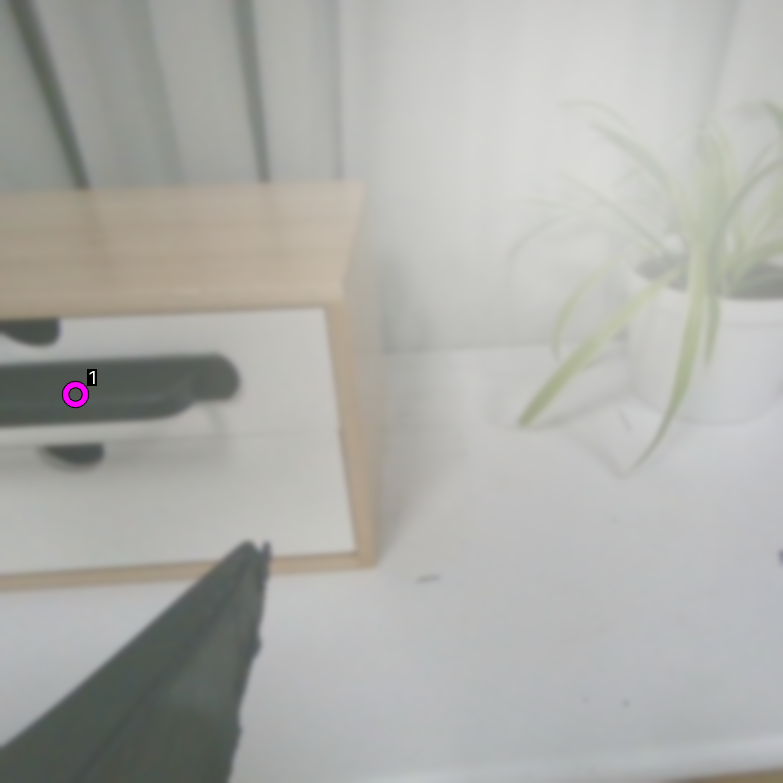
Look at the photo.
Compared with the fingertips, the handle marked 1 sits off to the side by 8.1 inches to the left.
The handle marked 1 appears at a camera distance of 13.4 inches.
